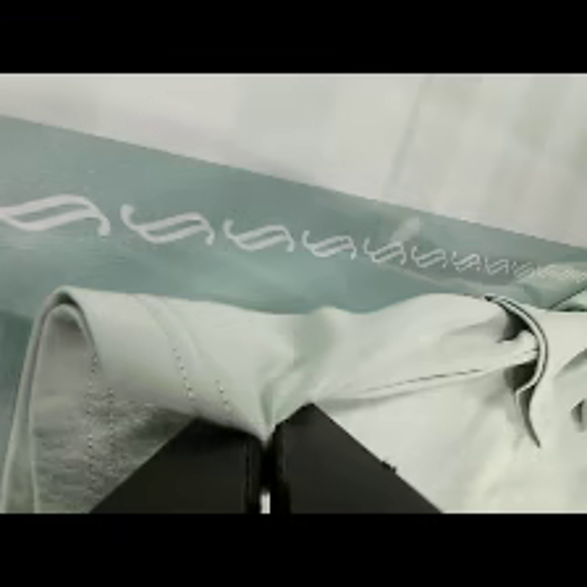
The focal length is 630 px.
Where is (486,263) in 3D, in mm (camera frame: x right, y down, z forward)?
(105, -20, 311)

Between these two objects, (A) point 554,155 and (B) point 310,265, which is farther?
(A) point 554,155

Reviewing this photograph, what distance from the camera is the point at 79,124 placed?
14.1 cm

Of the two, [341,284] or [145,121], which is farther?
[341,284]

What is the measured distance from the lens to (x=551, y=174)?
1.058 ft

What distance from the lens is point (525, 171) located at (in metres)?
0.302

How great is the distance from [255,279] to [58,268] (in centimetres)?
6.7

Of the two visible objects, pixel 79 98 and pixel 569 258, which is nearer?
pixel 79 98

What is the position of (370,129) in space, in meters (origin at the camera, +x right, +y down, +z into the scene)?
(0.033, -0.058, 0.210)

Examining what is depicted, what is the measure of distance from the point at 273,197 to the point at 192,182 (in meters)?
0.032

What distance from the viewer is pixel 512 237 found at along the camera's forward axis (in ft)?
1.052

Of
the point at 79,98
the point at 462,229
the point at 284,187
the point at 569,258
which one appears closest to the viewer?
the point at 79,98

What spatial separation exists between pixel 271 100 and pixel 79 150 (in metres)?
0.059

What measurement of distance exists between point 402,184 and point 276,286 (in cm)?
6.7

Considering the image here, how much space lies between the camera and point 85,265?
15.5 centimetres

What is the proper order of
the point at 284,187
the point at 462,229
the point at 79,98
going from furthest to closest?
the point at 462,229
the point at 284,187
the point at 79,98

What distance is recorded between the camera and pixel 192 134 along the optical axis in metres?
0.162

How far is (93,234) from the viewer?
0.153 m

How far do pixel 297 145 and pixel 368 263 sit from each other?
0.066 m

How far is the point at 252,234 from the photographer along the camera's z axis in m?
0.191

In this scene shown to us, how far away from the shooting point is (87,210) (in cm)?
15.0

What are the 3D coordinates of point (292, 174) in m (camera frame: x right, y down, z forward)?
(0.006, -0.040, 0.193)

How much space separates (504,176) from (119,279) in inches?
7.86
